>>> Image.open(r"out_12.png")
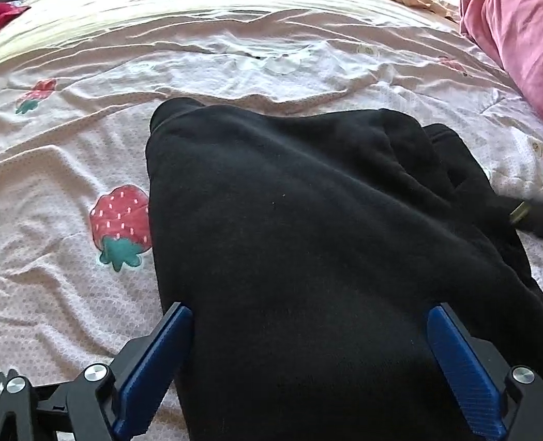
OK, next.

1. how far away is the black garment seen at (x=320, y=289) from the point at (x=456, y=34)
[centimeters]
63.6 centimetres or so.
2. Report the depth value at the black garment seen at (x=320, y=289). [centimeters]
11.6 centimetres or so.
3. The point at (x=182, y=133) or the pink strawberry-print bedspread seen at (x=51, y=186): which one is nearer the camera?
The point at (x=182, y=133), by the look of it.
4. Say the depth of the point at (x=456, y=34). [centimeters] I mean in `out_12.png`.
The depth is 47.7 centimetres.
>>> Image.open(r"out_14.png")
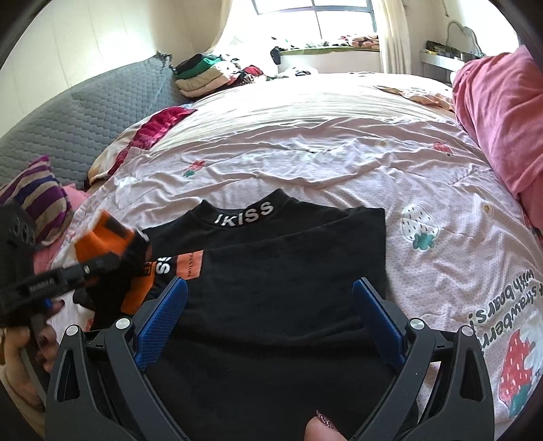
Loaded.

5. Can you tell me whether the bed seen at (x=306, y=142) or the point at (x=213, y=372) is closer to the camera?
The point at (x=213, y=372) is nearer.
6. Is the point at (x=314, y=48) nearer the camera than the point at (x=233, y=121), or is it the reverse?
The point at (x=233, y=121) sits closer.
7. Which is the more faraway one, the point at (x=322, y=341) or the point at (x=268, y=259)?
The point at (x=268, y=259) lies farther out.
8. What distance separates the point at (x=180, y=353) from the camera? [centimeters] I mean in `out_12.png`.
Somewhere near 9.9 centimetres.
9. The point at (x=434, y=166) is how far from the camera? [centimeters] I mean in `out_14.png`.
Depth: 29.6 centimetres.
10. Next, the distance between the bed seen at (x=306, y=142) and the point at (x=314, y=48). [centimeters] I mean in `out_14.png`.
Around 245.7 centimetres, point to point.
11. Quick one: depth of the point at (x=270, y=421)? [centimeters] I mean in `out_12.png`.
The depth is 8.9 centimetres.
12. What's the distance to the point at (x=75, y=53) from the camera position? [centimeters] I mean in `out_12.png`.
Roughly 34.5 centimetres from the viewpoint.
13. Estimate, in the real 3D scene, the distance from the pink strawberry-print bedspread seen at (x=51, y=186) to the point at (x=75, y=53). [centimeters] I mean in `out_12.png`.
roughly 26.0 centimetres
